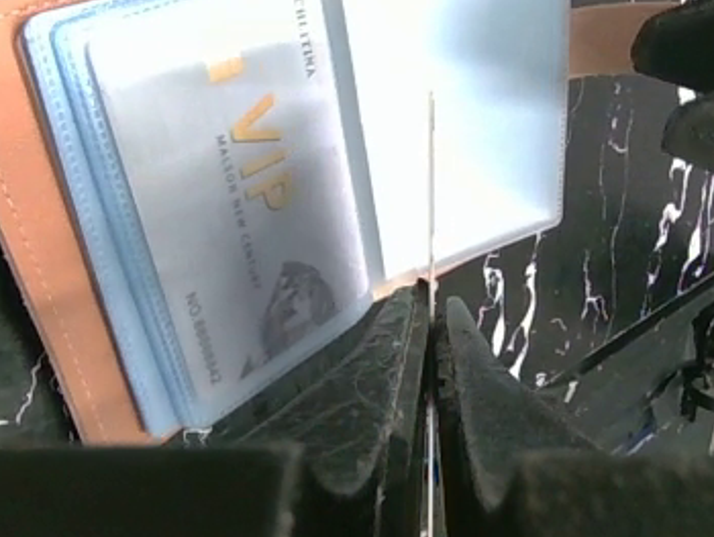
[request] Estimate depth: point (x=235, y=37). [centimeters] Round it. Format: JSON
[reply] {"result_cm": 16}
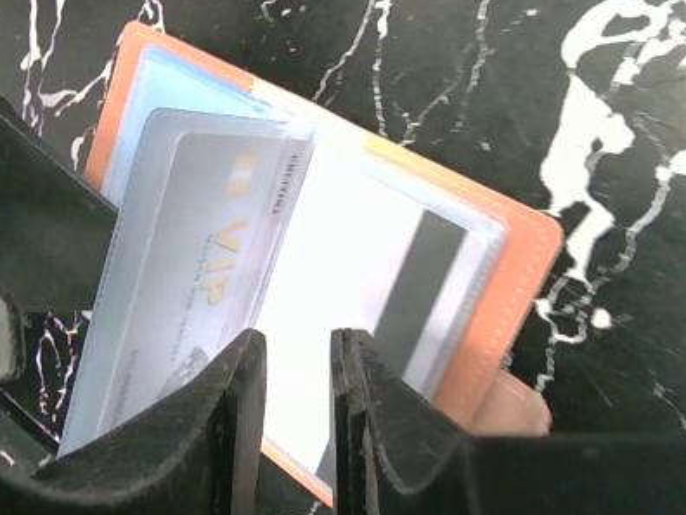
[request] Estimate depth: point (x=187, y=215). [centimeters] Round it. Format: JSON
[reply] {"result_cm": 16}
